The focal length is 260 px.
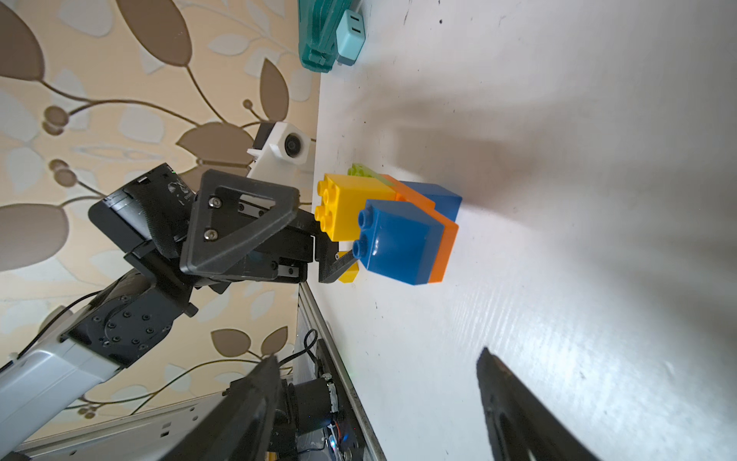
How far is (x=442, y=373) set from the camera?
0.20m

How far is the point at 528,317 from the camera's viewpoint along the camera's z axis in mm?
144

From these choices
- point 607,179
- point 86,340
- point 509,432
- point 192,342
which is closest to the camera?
point 509,432

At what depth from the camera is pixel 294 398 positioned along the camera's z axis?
14.64 inches

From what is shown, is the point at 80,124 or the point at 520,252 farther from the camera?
the point at 80,124

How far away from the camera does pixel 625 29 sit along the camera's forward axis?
0.11 m

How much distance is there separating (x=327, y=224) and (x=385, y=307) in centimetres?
14.8

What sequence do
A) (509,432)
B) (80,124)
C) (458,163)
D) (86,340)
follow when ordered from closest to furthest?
(509,432) → (458,163) → (86,340) → (80,124)

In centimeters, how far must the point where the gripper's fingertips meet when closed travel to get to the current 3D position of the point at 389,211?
6.4

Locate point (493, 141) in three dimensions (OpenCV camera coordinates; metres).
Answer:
(0.077, -0.050, 0.163)

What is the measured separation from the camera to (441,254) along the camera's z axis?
0.13 m

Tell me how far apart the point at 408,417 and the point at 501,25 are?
0.965 feet

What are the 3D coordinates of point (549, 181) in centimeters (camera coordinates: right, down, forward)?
(9.3, -2.2, 13.5)

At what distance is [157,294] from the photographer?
240 millimetres

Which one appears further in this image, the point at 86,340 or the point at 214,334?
the point at 214,334

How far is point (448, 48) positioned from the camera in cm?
19.6

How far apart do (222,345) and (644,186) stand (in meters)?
0.79

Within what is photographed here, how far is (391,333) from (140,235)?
25.5 cm

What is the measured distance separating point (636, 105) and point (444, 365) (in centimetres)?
18.0

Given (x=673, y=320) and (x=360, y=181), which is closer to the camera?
(x=673, y=320)

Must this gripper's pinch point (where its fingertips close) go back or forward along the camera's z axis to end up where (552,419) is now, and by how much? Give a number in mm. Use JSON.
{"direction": "back", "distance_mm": 27}

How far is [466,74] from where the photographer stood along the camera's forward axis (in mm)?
181

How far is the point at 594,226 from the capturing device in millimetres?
119

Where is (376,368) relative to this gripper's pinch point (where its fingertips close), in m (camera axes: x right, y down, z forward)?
(0.004, 0.096, 0.192)

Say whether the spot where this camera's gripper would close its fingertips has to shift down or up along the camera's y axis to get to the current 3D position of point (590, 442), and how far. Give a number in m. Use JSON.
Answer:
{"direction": "down", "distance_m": 0.043}

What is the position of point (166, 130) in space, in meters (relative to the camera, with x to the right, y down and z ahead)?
(-0.391, -0.172, 0.490)

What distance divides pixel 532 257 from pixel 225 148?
0.58 m
